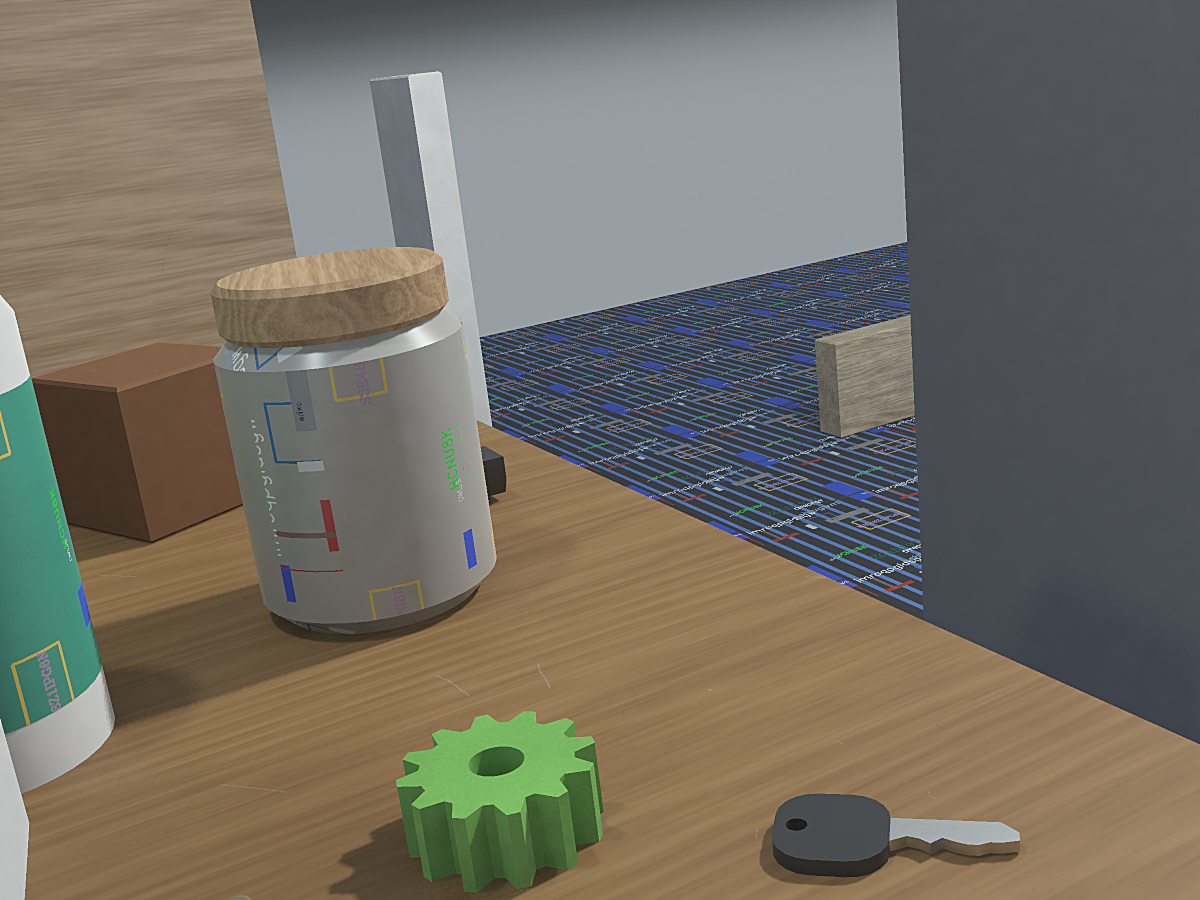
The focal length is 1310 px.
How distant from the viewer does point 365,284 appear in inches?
12.93

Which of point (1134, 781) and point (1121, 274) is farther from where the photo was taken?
point (1121, 274)

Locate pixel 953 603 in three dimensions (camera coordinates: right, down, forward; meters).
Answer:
(0.443, 0.192, 1.647)

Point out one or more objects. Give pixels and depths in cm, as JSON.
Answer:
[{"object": "gear", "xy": [505, 808], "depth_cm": 23.7}, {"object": "jar", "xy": [354, 438], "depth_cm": 33.4}]

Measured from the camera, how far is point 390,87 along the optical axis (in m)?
2.485

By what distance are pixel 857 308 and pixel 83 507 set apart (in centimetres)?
442.3

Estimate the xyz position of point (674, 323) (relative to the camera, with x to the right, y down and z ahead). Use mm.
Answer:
(273, -464, 4823)

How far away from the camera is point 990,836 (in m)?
0.234

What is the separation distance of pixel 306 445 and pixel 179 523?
0.141m

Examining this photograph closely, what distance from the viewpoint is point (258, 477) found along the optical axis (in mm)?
344

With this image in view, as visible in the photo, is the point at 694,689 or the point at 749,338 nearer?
the point at 694,689

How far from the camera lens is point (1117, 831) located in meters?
0.235

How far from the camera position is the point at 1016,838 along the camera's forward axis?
0.232 metres

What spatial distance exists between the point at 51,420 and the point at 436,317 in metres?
0.186

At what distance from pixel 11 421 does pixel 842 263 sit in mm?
5495

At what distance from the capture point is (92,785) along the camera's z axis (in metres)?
0.293

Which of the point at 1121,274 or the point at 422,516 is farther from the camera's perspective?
the point at 1121,274

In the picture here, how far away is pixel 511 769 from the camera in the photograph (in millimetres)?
259
